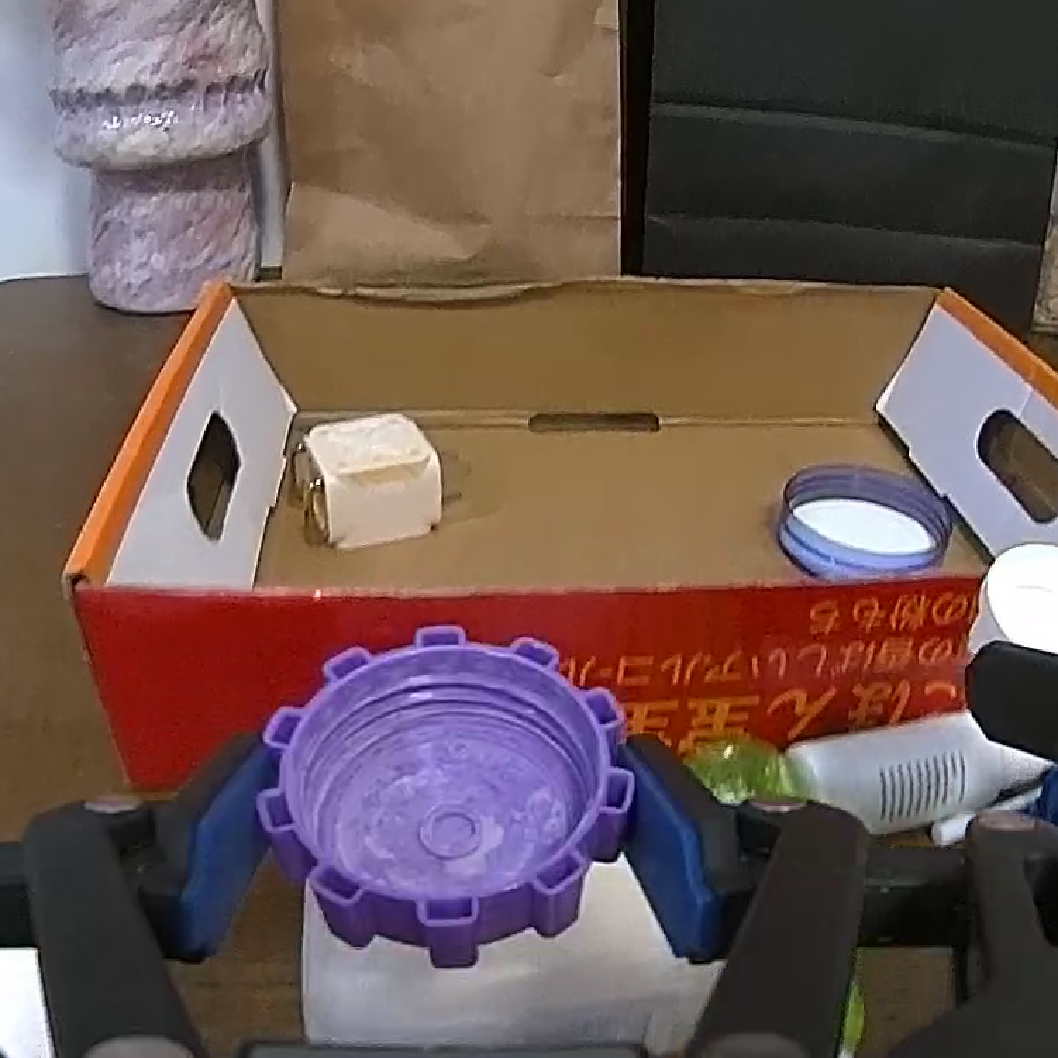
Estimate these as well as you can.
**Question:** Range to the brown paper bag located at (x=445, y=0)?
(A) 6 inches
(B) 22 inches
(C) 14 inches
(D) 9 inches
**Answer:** (B) 22 inches

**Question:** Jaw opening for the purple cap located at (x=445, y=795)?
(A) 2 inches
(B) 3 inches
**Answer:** (A) 2 inches

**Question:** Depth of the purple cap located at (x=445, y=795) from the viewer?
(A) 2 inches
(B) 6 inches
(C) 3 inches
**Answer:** (B) 6 inches

